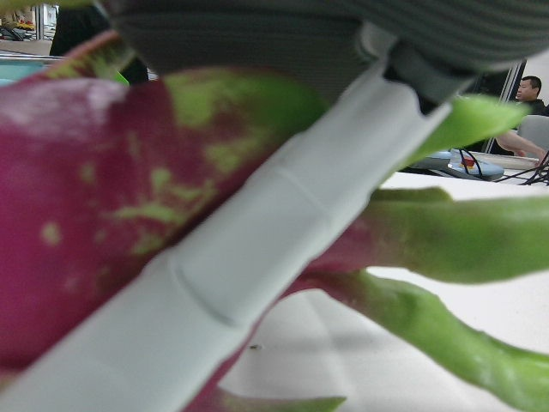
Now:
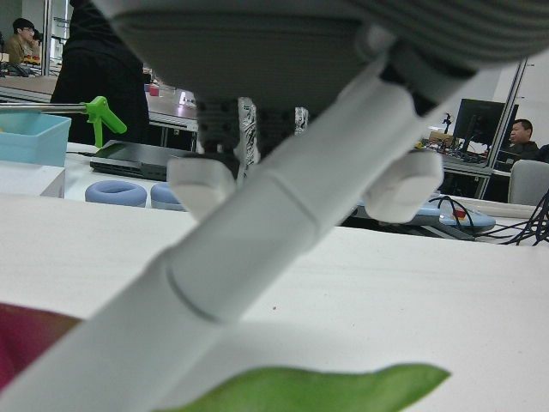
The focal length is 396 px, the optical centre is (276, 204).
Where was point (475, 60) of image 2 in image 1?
on the gripper
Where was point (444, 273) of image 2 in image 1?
hidden
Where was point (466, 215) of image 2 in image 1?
[475, 164]
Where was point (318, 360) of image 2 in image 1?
hidden
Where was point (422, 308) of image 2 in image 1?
hidden
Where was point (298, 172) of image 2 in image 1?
moved
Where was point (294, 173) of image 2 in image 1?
moved
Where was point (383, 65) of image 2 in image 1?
on the gripper
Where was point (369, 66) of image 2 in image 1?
on the gripper
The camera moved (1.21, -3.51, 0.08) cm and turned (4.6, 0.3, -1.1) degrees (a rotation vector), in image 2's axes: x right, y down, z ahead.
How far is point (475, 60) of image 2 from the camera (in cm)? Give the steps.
Match in image 1: it moves with the camera, so can't triangulate
Estimated depth: about 6.7 cm
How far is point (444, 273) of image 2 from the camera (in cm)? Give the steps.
Match in image 1: hidden, so can't triangulate
Estimated depth: about 42.2 cm
